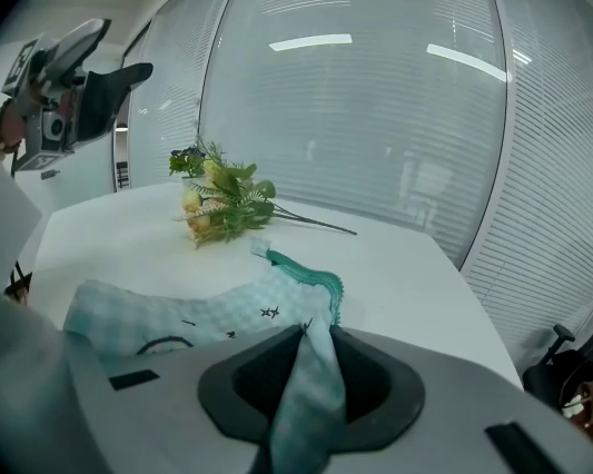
Is point (310, 191) or is point (388, 273) the farther one from the camera? Point (310, 191) is further.
Check: point (411, 257) nearer than 100 mm to camera? Yes or no? no
closest to cam between point (379, 110) and point (268, 98)? I'd say point (379, 110).
